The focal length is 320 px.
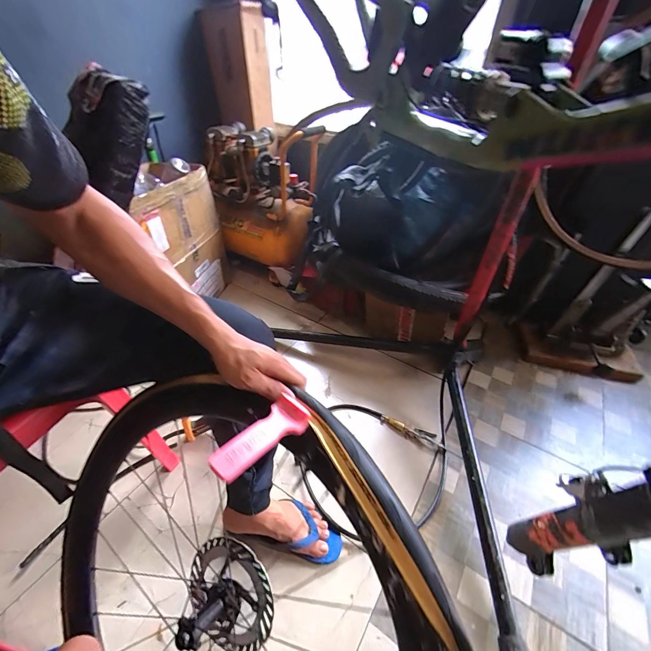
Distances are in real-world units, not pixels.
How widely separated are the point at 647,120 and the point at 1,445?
0.770m

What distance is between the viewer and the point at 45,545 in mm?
684

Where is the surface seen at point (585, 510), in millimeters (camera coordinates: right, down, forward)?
(320, 228, 395)

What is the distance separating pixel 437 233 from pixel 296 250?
1.797 ft

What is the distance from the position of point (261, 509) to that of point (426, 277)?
791 millimetres

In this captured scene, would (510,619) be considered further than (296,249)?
No

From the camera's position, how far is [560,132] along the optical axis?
1.127 feet

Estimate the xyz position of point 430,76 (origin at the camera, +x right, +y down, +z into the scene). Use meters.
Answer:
(0.165, -0.391, 0.503)

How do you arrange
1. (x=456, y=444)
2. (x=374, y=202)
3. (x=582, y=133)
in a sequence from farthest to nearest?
(x=374, y=202), (x=456, y=444), (x=582, y=133)

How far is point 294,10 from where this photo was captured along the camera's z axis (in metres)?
1.096

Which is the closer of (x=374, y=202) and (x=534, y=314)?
(x=374, y=202)

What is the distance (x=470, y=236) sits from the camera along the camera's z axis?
1053 mm

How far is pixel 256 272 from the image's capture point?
151.0 cm

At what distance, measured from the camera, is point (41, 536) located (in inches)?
28.49

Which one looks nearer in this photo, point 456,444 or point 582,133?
point 582,133

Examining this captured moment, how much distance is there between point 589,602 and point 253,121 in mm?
1821

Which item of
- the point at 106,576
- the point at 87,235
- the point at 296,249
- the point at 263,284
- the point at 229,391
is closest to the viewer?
the point at 87,235

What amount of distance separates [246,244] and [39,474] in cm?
105.1

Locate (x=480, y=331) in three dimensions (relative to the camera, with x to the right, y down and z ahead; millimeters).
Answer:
(624, 26, 1294)

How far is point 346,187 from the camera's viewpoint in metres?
1.000

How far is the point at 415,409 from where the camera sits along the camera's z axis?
3.256ft

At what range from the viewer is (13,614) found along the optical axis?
2.011 feet

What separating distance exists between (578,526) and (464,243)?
2.988ft
